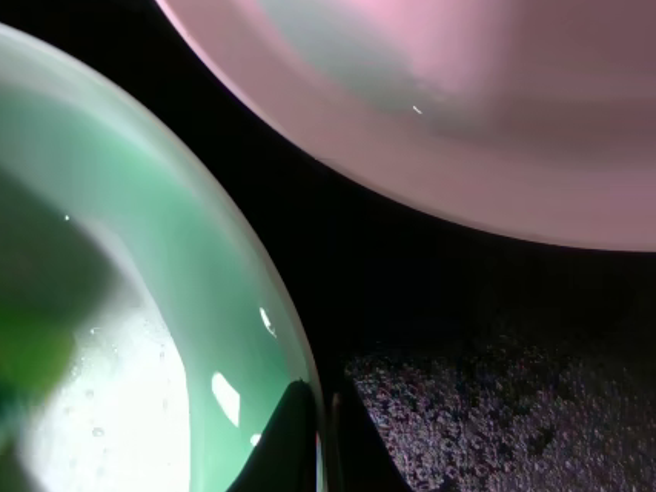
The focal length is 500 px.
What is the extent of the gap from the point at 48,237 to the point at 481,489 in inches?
4.77

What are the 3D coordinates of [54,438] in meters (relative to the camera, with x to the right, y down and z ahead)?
(-0.074, 0.052, 0.131)

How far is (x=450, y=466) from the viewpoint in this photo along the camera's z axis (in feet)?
0.379

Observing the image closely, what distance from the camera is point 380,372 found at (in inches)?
4.45

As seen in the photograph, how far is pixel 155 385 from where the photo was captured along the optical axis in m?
0.126

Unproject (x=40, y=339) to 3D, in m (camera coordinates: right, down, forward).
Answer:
(-0.075, 0.024, 0.128)

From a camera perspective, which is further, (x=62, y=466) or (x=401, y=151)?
(x=62, y=466)

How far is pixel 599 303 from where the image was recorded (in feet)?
0.342

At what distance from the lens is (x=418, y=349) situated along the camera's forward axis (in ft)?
0.364

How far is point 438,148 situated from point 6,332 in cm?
11.8

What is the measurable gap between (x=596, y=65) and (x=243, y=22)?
6.7 cm

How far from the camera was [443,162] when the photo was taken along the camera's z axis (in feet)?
0.308

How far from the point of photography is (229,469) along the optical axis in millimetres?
122

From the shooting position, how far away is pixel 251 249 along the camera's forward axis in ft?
0.357

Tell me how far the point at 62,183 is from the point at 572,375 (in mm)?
125

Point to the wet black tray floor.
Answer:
(561, 409)

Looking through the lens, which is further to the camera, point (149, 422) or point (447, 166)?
point (149, 422)
